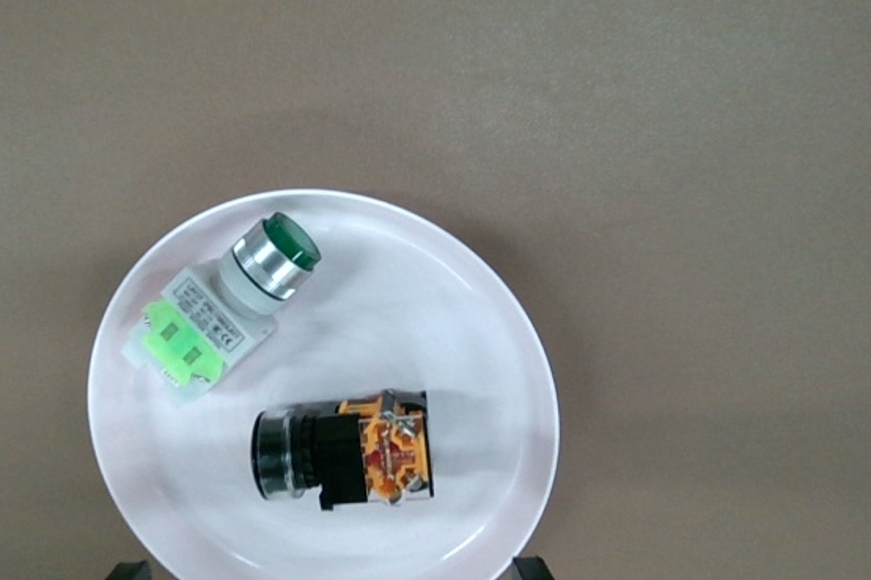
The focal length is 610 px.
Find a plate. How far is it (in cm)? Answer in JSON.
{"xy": [401, 310], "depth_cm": 23.3}
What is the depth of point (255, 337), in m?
0.22
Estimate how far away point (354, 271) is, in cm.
23.0
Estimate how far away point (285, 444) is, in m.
0.22
